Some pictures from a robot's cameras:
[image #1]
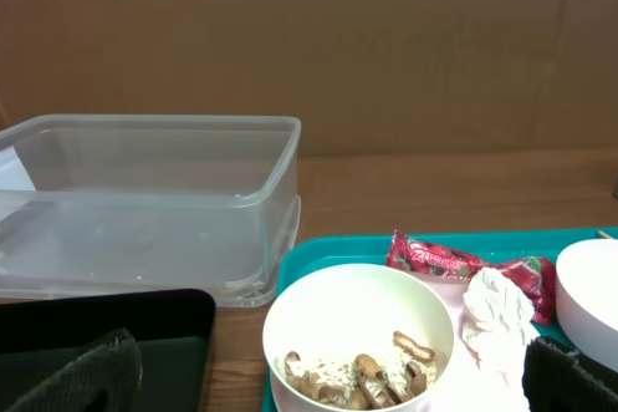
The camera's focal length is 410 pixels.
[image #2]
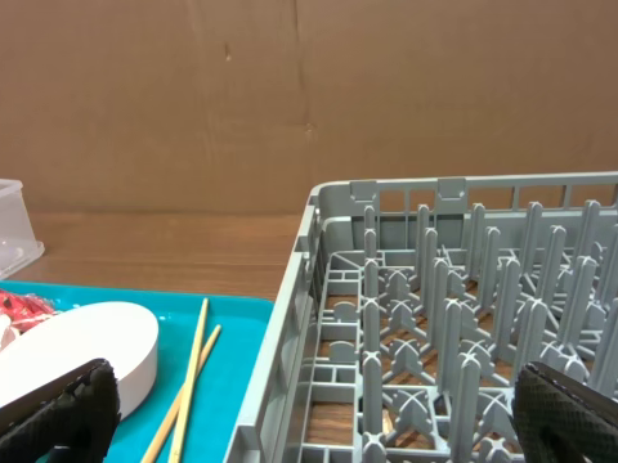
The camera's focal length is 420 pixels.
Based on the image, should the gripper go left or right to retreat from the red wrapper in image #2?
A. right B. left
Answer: A. right
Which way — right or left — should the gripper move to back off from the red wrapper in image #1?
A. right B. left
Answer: B. left
